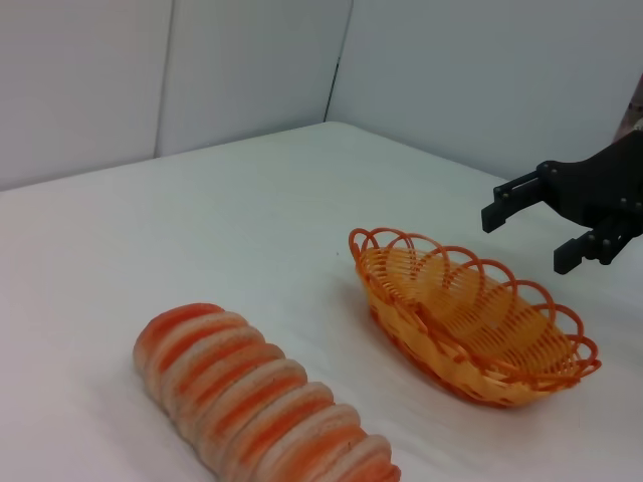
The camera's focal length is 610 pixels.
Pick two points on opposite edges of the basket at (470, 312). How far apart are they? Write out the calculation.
Physical size ≈ 14.8 cm
Edge pixels: (354, 261), (577, 383)
Size in the image = √((577 - 354)² + (383 - 261)²) = 254 px
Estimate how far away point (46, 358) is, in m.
0.303
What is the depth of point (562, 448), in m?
0.333
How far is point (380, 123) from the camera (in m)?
0.875
